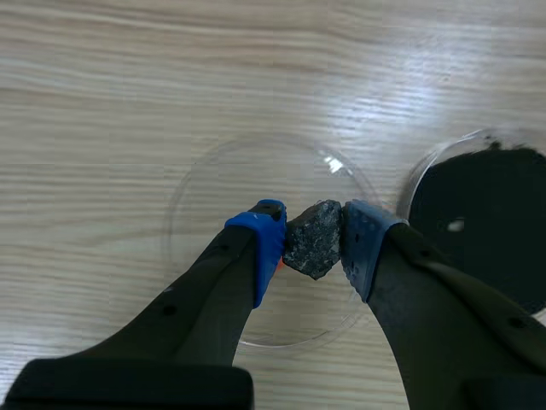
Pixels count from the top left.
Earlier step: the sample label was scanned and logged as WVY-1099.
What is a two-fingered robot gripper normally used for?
Grasping and moving objects
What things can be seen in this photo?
Gripper, dark rock, clear round dishes, black material, wooden surface
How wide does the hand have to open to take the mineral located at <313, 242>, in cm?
A gripper closing on the mineral located at <313, 242> needs an opening of about 2.2 centimeters.
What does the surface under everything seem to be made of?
It seems to be made of light-coloured wood or a wood-look laminate.
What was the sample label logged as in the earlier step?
The sample label was logged as WVY-1099.
